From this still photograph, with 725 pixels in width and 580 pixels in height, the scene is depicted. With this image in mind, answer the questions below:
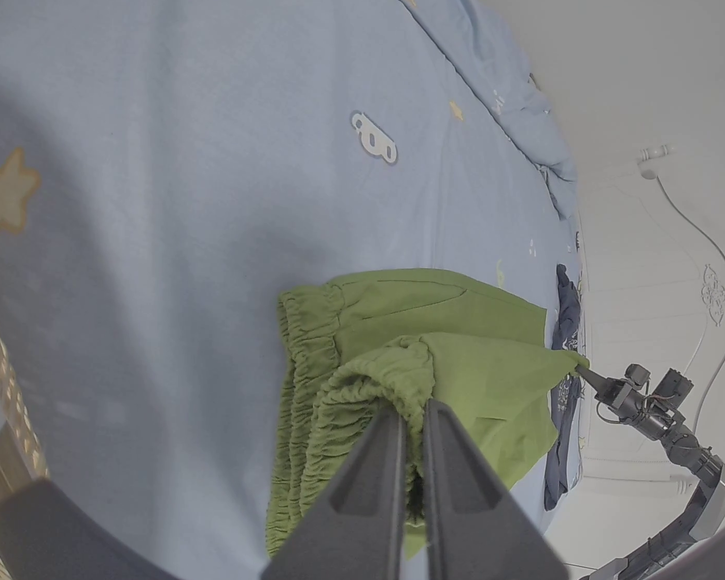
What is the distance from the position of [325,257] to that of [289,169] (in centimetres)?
5.8

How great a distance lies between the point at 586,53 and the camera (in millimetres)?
729

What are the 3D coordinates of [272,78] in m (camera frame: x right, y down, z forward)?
(-0.064, -0.134, 0.142)

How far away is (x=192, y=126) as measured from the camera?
11.5cm

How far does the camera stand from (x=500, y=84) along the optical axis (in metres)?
0.37

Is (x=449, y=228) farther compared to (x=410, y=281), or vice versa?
(x=449, y=228)

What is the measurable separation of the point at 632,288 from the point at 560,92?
1181mm

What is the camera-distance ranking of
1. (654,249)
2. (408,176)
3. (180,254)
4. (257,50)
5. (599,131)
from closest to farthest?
1. (180,254)
2. (257,50)
3. (408,176)
4. (654,249)
5. (599,131)

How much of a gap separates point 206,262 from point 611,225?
1349mm

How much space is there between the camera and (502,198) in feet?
1.22

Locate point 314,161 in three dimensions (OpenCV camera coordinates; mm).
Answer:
(-33, -81, 162)

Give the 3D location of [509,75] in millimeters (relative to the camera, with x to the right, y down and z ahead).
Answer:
(266, -415, 369)

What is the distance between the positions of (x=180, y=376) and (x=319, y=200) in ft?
0.40

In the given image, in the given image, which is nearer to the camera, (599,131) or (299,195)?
(299,195)

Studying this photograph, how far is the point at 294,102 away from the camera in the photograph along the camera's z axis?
0.15m

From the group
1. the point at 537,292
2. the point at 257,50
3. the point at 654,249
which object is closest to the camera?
the point at 257,50

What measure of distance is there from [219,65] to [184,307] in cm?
13.7

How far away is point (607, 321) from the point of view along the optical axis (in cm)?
77.1

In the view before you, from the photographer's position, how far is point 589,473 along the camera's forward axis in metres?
0.66

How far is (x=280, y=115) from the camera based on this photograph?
14.7 centimetres

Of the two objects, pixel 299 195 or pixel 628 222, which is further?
pixel 628 222

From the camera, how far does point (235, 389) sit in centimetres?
12.5

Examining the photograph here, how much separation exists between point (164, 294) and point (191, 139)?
0.08 m
